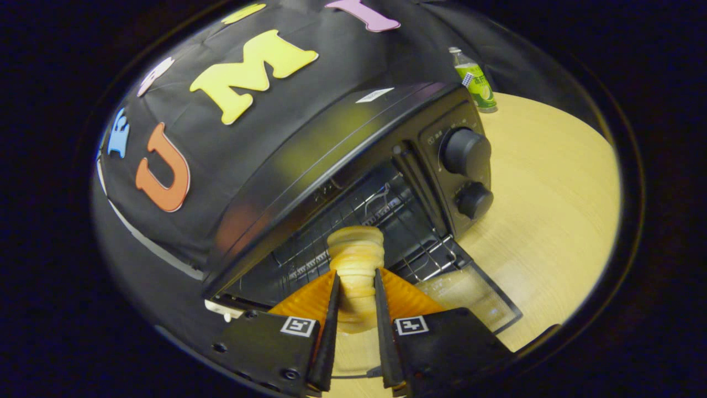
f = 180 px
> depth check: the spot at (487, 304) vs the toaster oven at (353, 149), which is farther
the spot at (487, 304)
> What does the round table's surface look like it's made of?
It appears to be made of light-coloured wood or a wood-look laminate.
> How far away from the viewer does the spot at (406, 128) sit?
8.1 cm
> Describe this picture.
A gripper holds a blurry tan object in front of an open black toaster oven on a round table, with a green-labelled bottle and colourful letters on black fabric behind it.
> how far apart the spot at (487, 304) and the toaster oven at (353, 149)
22.2 cm
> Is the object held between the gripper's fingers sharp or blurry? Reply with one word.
Blurry
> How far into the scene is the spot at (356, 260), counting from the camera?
13.2 cm
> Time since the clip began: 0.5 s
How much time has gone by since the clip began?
0.5 s have gone by since the clip began.
